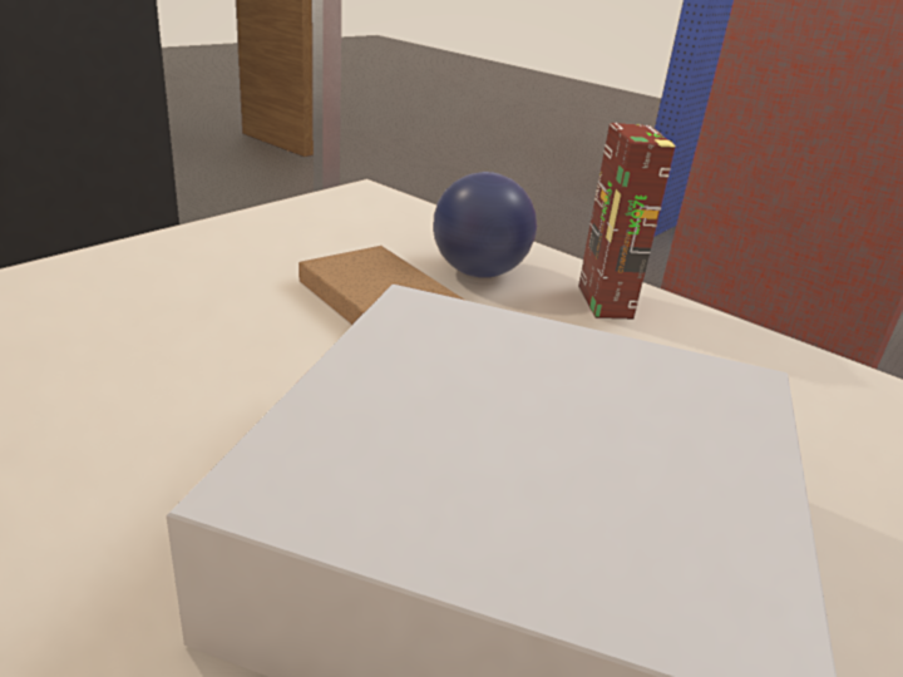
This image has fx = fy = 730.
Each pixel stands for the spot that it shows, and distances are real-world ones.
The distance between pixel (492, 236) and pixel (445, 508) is 0.255 m.
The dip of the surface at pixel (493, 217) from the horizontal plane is 61 degrees.
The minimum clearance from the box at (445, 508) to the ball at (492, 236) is 0.116 m.
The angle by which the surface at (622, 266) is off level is 90 degrees.
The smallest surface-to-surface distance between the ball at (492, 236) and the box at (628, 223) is 0.032 m.
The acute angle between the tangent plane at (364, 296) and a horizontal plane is 0 degrees.
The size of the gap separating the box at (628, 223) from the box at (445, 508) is 0.120 m.
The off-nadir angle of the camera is 60 degrees.
